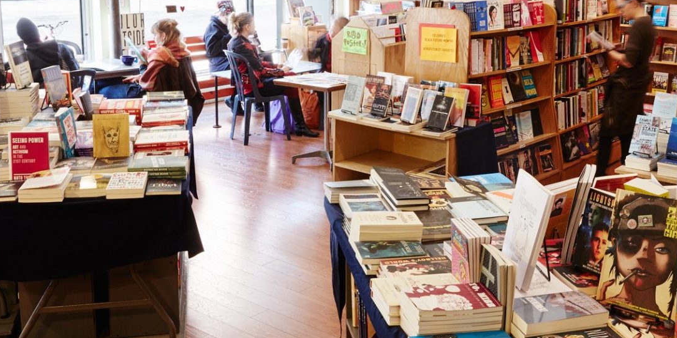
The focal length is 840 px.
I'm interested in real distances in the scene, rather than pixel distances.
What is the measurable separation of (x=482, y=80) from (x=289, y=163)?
2529 millimetres

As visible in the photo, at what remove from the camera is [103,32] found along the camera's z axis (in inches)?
387

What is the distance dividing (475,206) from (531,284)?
0.74 m

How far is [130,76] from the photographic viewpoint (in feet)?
27.6

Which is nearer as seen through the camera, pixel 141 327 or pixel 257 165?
pixel 141 327

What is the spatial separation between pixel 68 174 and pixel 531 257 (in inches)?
98.7

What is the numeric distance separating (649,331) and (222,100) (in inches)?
349

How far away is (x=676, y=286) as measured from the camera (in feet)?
7.91

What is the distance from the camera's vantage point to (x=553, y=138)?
270 inches

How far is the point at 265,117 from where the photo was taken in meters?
9.57

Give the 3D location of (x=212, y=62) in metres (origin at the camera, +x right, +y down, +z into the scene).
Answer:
(-1.43, -1.21, 9.70)

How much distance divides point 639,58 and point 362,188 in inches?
135

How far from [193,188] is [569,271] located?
3042 millimetres

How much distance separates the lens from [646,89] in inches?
248

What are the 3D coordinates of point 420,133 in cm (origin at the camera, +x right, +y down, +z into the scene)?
(54, -23, 545)

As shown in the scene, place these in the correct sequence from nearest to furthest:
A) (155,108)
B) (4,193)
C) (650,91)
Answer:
(4,193)
(155,108)
(650,91)

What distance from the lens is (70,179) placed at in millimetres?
4037

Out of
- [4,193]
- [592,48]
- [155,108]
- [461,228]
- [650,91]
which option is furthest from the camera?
[650,91]

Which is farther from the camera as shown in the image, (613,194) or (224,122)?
(224,122)

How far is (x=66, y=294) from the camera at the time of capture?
13.4 feet

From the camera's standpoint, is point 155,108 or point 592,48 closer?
point 155,108

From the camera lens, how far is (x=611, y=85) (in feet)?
20.9

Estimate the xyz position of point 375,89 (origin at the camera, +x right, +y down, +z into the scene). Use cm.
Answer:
(26, -56, 583)
